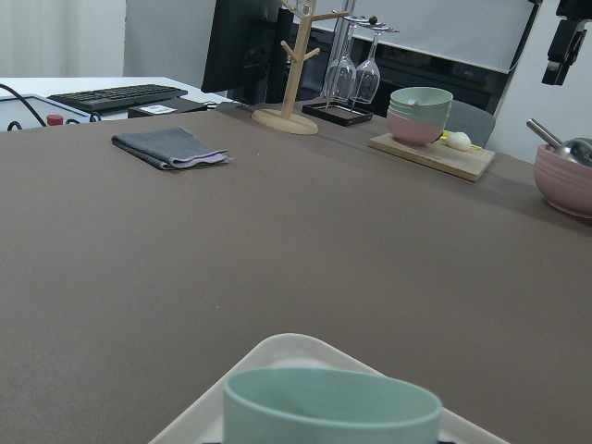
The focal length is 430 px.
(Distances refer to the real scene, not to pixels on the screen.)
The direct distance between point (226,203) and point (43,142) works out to 265 millimetres.
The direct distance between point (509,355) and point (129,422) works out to 297 millimetres.
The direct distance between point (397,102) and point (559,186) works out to 359 millimetres.
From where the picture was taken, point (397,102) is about 932 millimetres away.
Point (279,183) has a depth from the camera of 611 millimetres.
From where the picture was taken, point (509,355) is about 360 millimetres away.
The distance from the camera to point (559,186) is 772 millimetres.
